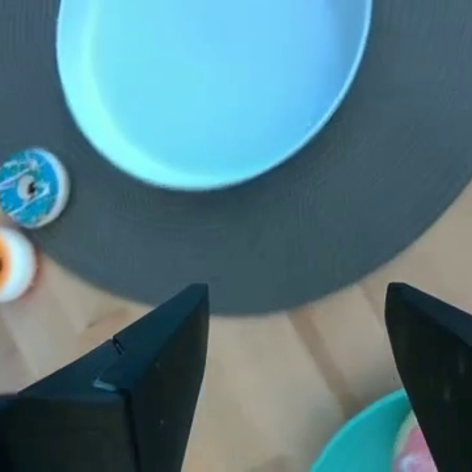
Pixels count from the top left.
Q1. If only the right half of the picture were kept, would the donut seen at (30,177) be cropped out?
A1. Yes

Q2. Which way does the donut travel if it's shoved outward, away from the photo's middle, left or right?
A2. Left

